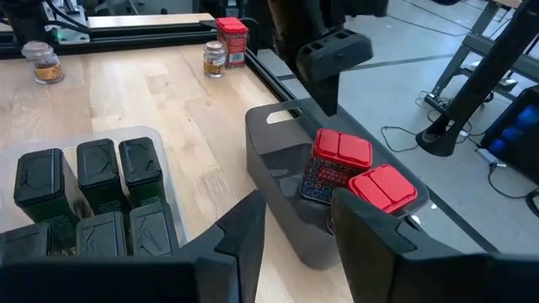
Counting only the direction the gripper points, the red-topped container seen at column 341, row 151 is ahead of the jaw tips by one hundred eighty-seven millimetres.
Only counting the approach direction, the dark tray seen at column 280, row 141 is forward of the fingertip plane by two hundred ninety-four millimetres.
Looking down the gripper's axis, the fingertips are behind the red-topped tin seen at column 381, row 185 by one hundred fifty millimetres.
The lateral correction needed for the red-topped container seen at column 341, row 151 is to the right.
